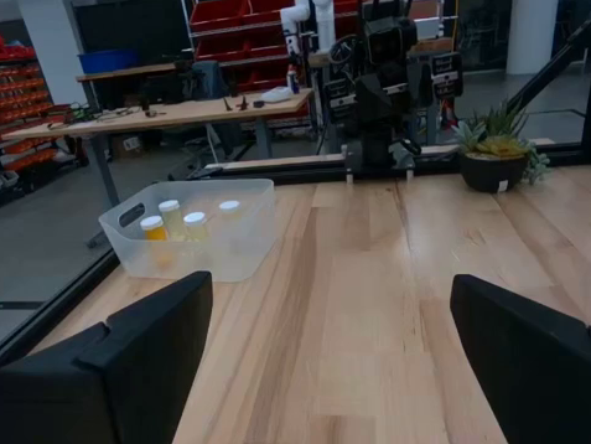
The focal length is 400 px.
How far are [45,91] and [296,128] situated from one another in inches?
111.08

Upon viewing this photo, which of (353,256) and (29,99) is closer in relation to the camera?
(353,256)

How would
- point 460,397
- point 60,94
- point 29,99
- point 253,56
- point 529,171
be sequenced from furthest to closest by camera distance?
1. point 60,94
2. point 29,99
3. point 253,56
4. point 529,171
5. point 460,397

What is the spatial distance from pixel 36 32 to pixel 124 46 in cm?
91.1

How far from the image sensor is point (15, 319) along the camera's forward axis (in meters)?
2.047

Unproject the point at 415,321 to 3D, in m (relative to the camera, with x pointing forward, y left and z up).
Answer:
(0.368, -0.112, -0.093)

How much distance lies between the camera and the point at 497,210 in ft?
1.827

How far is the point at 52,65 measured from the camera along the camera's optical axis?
172.27 inches

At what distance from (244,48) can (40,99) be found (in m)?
2.331

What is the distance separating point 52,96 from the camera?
4.472 meters

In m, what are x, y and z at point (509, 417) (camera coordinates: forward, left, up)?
(0.082, -0.045, -0.041)

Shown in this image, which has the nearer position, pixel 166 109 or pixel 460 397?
pixel 460 397

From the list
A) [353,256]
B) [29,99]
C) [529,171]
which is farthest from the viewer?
[29,99]

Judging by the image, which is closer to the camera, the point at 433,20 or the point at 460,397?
the point at 460,397

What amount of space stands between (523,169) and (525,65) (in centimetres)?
524.2

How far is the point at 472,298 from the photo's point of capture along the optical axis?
0.096 meters

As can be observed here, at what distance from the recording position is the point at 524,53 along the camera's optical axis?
4798 mm

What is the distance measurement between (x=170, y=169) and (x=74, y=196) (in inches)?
36.10

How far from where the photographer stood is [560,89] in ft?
14.212

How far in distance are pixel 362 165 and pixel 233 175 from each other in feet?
0.882

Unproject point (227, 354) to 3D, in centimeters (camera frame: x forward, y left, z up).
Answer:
(36.0, 6.1, -11.9)

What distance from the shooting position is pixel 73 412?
0.167 feet

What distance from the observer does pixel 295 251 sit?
1.717 ft
